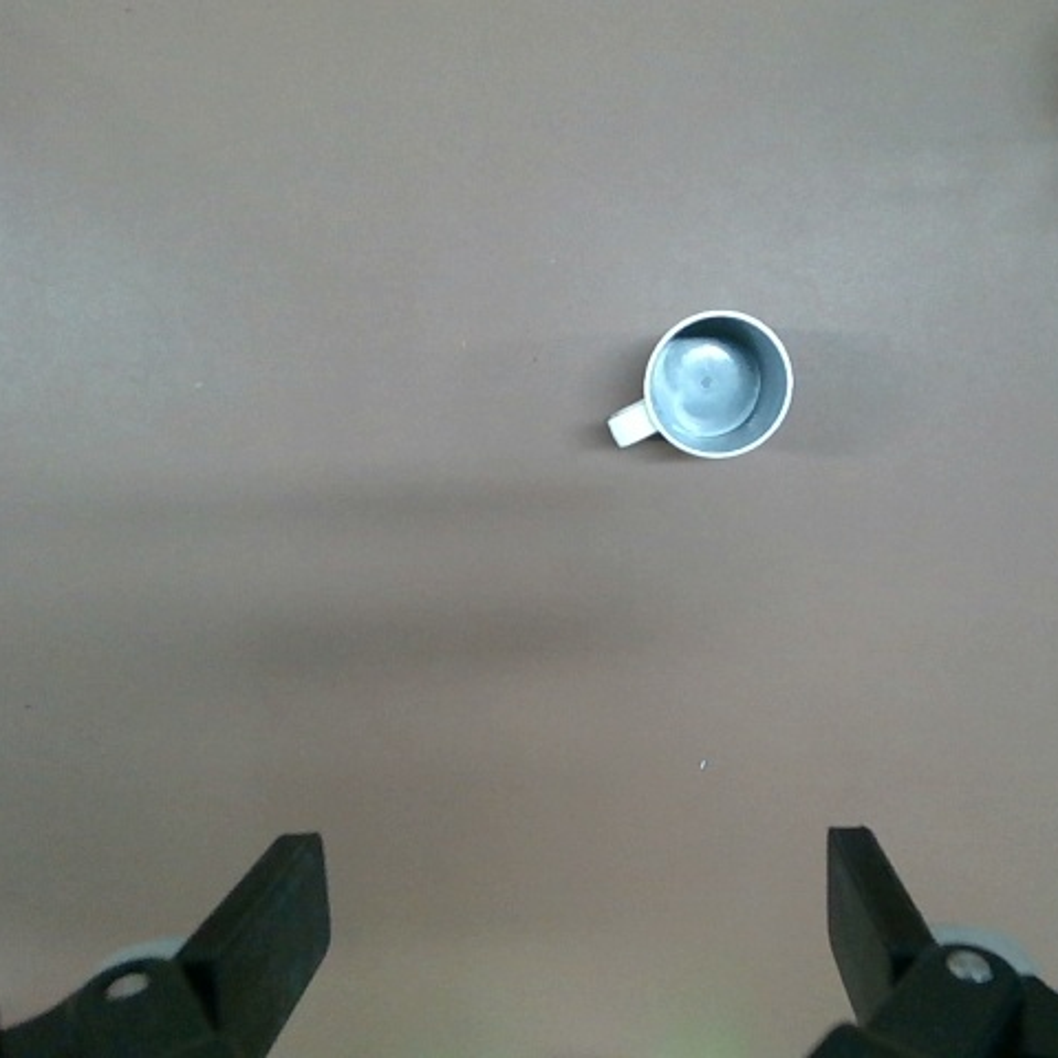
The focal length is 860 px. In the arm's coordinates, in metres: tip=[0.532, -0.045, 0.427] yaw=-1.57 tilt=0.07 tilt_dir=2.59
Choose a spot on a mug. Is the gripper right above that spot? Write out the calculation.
Mug: at (715, 384)
Going straight down, the gripper lands at: (636, 509)
Gap right in the image ≈ 0.054 m
Gap up in the image ≈ 0.085 m
Image right, in the arm's axes = (cos(yaw), sin(yaw)) = (cos(-1.57), sin(-1.57)) = (0.001, -1.000)
Image up, in the arm's axes = (-sin(yaw), cos(yaw)) = (1.000, 0.001)
Move = gap right × image right + gap up × image up = 0.054 × (0.001, -1.000) + 0.085 × (1.000, 0.001) = (0.085, -0.054) m
Goal = tip + move = (0.532, -0.045) + (0.085, -0.054) = (0.617, -0.099) m
Distance to move = √(0.085² + (-0.054)²) = 0.101 m
Lined up (within 0.02 m)? 0.101 ≥ 0.02, so no
